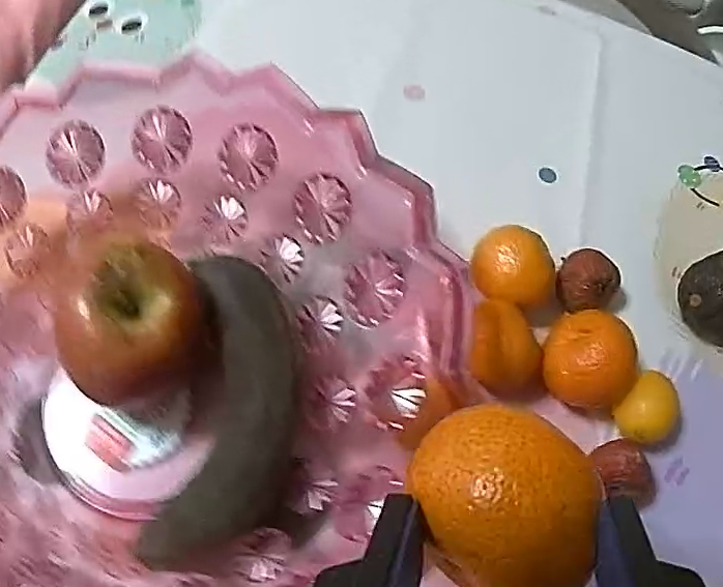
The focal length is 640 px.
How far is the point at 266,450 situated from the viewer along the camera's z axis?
23.6 centimetres

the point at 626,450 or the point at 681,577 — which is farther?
the point at 626,450

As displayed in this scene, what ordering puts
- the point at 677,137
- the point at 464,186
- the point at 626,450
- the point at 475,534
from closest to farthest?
the point at 475,534
the point at 626,450
the point at 464,186
the point at 677,137

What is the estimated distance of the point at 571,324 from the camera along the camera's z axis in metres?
0.275

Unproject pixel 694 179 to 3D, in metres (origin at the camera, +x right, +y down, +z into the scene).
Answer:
(0.207, -0.077, 0.362)

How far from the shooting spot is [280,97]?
0.884ft

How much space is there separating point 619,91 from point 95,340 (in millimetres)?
346

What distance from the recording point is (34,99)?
261 millimetres

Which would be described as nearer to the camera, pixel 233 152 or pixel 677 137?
pixel 233 152

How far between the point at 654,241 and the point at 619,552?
0.285 meters

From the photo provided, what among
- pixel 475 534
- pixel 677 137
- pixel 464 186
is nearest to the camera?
pixel 475 534

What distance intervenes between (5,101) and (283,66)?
16.7 cm

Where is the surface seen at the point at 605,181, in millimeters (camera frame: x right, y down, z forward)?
(140, -68, 351)

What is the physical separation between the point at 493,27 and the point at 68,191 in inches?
11.11

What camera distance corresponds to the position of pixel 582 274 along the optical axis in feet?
0.967

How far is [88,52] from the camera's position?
360mm

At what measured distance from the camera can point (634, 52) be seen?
405 millimetres

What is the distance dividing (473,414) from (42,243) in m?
0.242

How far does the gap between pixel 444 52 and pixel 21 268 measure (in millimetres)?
274

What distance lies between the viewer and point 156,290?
240 mm

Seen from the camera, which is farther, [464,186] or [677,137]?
[677,137]

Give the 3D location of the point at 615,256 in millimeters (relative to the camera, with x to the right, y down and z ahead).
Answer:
(138, -22, 330)

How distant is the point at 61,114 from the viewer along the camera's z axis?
10.58 inches
